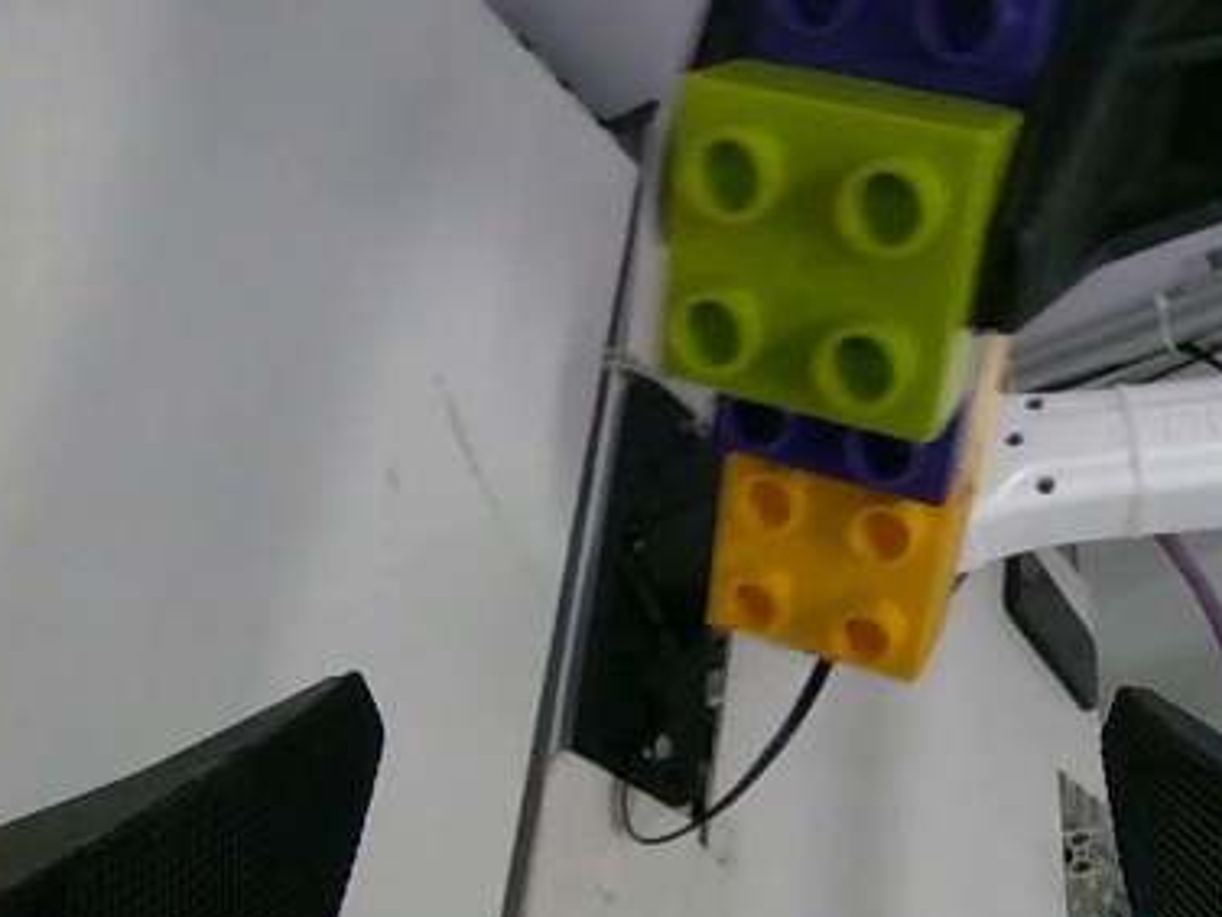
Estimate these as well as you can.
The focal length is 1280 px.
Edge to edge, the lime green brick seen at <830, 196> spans 1.3 inches.
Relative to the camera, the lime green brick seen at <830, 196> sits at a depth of 5.0 inches.
